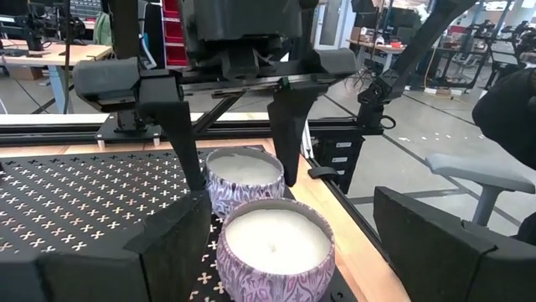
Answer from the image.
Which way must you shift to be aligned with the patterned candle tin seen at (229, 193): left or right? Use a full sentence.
For alignment with the patterned candle tin seen at (229, 193), the direction of travel is left.
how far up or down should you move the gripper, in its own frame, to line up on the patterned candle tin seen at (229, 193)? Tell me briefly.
Go 1.2 inches down.
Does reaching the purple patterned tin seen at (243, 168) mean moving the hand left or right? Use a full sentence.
For alignment with the purple patterned tin seen at (243, 168), the direction of travel is left.
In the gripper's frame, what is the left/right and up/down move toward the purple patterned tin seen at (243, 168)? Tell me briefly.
The gripper should go 1.2 inches left and 1.0 inches down.
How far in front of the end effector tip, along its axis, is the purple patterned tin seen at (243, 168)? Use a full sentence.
Along where the gripper points, the separation between its tips and the purple patterned tin seen at (243, 168) is 3.6 inches.
